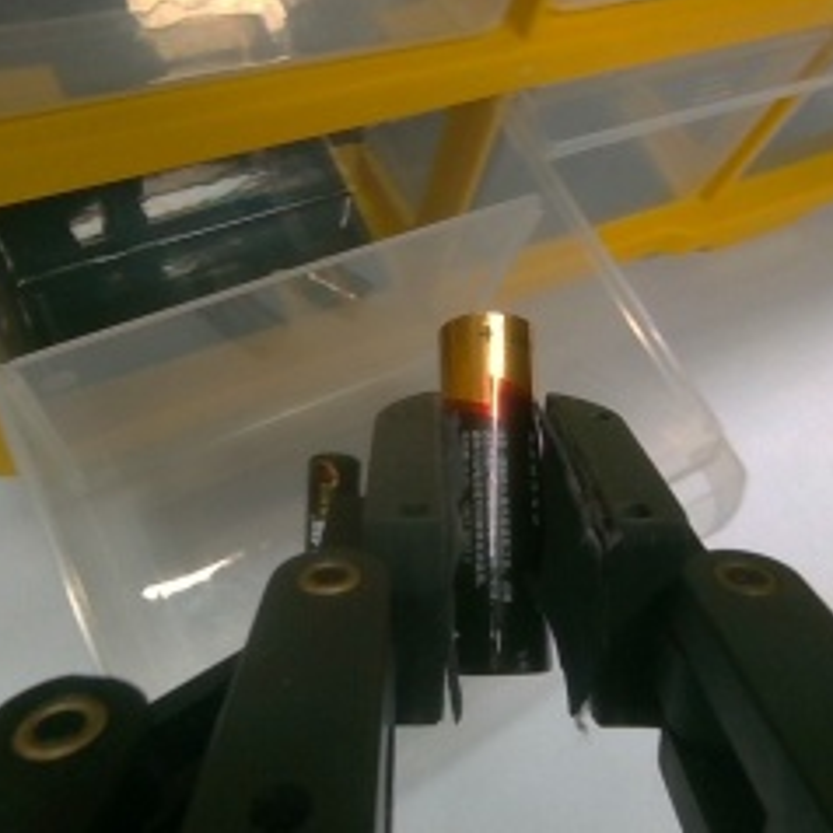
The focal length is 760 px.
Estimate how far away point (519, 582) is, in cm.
9.0
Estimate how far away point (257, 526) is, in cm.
22.5
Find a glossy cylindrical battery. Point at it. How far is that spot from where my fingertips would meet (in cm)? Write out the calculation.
Where the fingertips would meet: pixel (484, 464), depth ≈ 11.4 cm
Glossy cylindrical battery: pixel (484, 337), depth ≈ 9.4 cm
Ahead = object depth - fingertip depth = 9.4 - 11.4 = -2.0 cm
Right of the fingertips ≈ -0.2 cm
Down from the fingertips ≈ -1.7 cm
Total distance = √(ahead² + right² + down²) = √((-2.0)² + (-0.2)² + (-1.7)²) = 2.6 cm
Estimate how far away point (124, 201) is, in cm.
22.7
